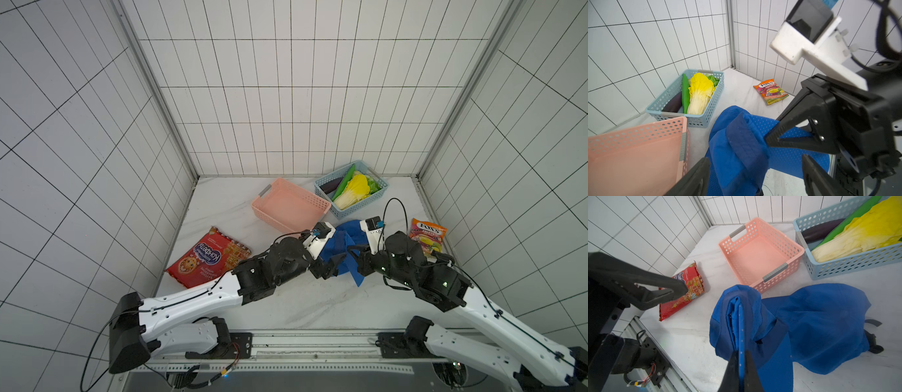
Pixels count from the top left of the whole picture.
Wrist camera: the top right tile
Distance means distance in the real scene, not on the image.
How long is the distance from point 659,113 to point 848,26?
71.2 centimetres

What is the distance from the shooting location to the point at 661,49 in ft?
1.527

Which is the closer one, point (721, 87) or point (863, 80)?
point (863, 80)

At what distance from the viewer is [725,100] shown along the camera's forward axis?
1.759 ft

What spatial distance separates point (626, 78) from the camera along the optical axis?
1.344 ft

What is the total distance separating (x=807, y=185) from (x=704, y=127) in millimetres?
407

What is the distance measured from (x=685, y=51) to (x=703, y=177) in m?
0.611

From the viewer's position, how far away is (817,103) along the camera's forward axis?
4.06 inches

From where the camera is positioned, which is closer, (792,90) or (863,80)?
(863,80)

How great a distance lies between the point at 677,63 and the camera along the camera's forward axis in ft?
1.764

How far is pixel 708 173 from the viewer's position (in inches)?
3.51

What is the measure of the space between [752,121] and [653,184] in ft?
1.194

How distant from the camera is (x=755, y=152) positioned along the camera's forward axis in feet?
0.426

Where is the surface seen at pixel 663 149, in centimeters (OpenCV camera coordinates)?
(-28.6, 15.7, 36.0)

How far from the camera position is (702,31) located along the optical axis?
577 mm

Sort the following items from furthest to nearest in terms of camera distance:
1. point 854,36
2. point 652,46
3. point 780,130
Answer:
point 652,46 → point 854,36 → point 780,130

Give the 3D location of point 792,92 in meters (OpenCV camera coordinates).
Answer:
(0.249, -0.030, 0.657)
